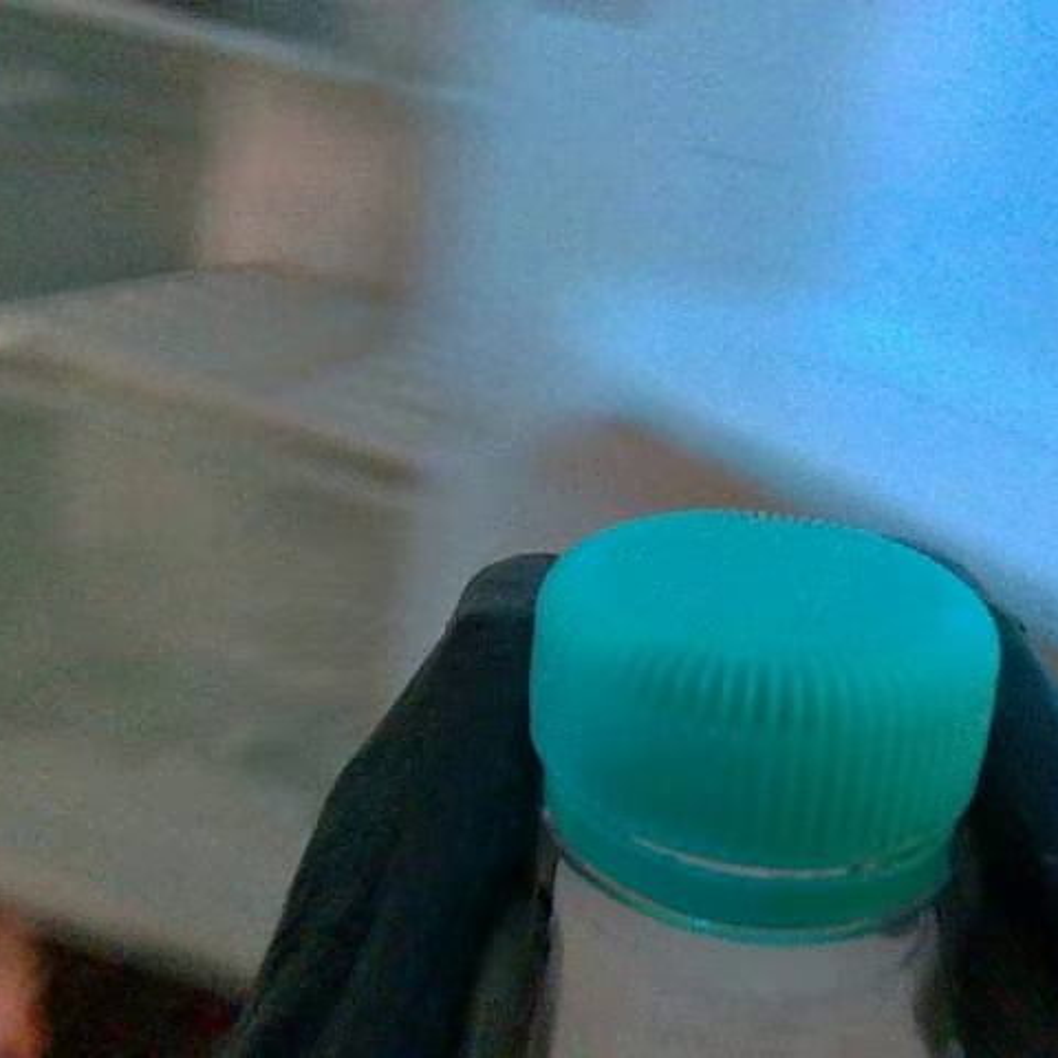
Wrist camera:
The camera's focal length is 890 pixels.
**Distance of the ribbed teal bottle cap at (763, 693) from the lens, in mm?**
57 millimeters

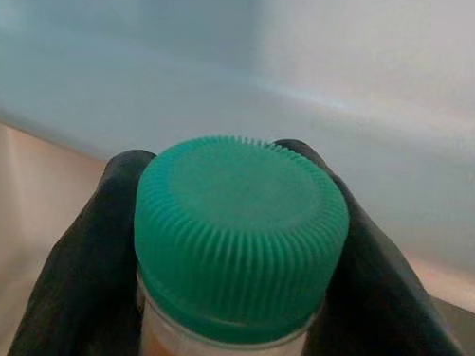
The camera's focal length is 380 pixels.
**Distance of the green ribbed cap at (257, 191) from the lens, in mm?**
63 millimeters

